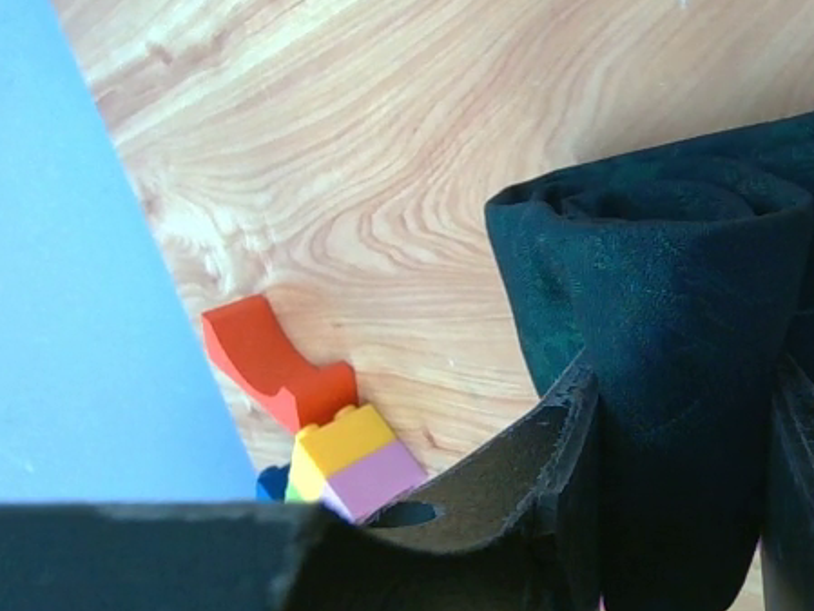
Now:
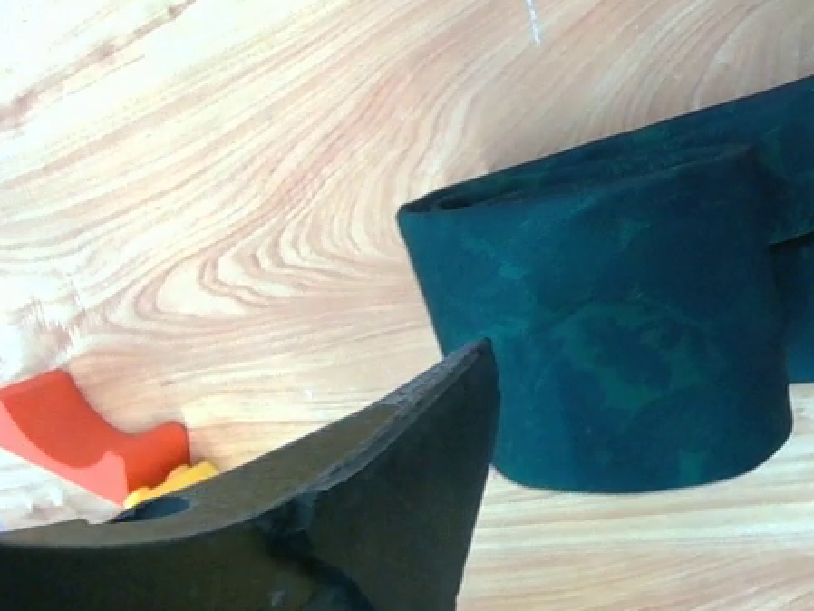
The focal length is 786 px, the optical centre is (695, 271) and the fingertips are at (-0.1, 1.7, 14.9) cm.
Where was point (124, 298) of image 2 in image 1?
[302, 239]
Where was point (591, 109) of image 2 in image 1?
[746, 91]
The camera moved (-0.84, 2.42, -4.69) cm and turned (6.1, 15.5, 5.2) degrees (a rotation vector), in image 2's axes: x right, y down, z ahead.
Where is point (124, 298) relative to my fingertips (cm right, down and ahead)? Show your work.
Same point in image 1: (302, 239)
Lens distortion: small
Corrected for the turn = (302, 239) rotated by (-6.1, -15.5, -5.2) degrees = (-14, 380)
Shift in x = -14 - 124 = -138 px
Pixels from centre = -14 - 695 = -709 px
Depth = (focal length * move right - pixels from centre * move ahead) / shift = (786 * (-0.84) - (-709) * (-4.69)) / (-138) = (-660.24 - 3325.21) / (-138) = -3985.45 / (-138) = 28.9 cm
Right of the camera ~ -21.3 cm
Down from the camera ~ 1.0 cm
Offset = (right, down, depth) - fingertips = (-21.3, 1.0, 28.9) - (-0.1, 1.7, 14.9) = (-21.2, -0.7, 14.0) cm
If I closed now, would that point be between the fingertips? no
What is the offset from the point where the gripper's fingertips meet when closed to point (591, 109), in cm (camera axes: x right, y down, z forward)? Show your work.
Same point in image 1: (746, 91)
Lens distortion: small
Corrected for the turn = (746, 91) rotated by (-6.1, -15.5, -5.2) degrees = (519, 181)
Shift in x = 519 - 591 = -72 px
Pixels from centre = 519 - 695 = -176 px
Depth = (focal length * move right - pixels from centre * move ahead) / shift = (786 * (-0.84) - (-176) * (-4.69)) / (-72) = (-660.24 - 825.44) / (-72) = -1485.68 / (-72) = 20.6 cm
Right of the camera = (x - centre x) * depth / focal length = (591 - 695) * 20.6 / 786 = -2.7 cm
Down from the camera = (y - centre y) * depth / focal length = (109 - 271) * 20.6 / 786 = -4.2 cm
Offset = (right, down, depth) - fingertips = (-2.7, -4.2, 20.6) - (-0.1, 1.7, 14.9) = (-2.6, -5.9, 5.7) cm
If I closed now, would that point be between the fingertips? no
